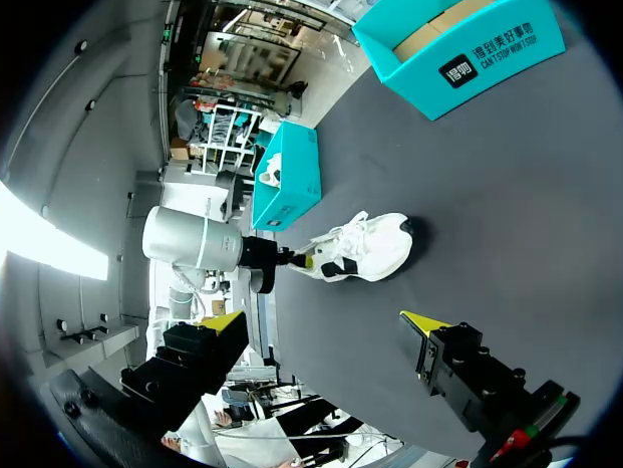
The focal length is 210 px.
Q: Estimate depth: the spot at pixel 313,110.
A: 2.67 m
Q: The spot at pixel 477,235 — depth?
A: 0.24 m
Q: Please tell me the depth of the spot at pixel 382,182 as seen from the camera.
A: 0.43 m
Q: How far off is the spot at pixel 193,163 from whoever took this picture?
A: 4.57 m
